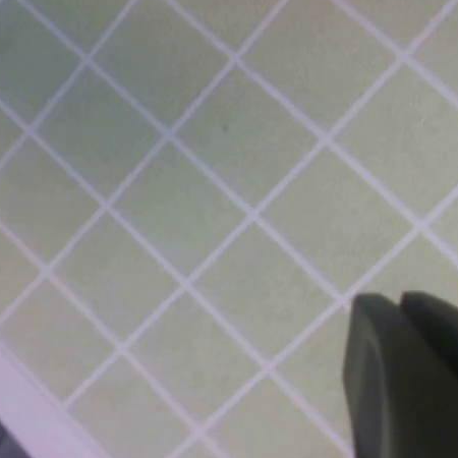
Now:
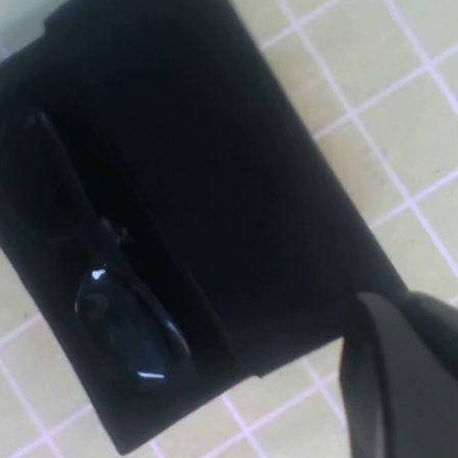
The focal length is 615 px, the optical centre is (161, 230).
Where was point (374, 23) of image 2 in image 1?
out of view
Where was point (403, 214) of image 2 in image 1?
out of view
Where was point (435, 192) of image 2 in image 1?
out of view
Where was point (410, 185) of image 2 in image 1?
out of view
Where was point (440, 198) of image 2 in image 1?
out of view
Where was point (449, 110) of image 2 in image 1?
out of view
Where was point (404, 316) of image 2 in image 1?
on the gripper
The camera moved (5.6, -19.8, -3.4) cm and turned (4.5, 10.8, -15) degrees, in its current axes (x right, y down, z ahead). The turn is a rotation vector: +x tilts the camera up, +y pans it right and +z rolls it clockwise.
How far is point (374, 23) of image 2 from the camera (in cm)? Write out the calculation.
In image 1: out of view, so can't triangulate
Depth ≈ 28.6 cm
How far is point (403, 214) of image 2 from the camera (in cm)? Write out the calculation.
In image 1: out of view, so can't triangulate
Depth ≈ 29.1 cm
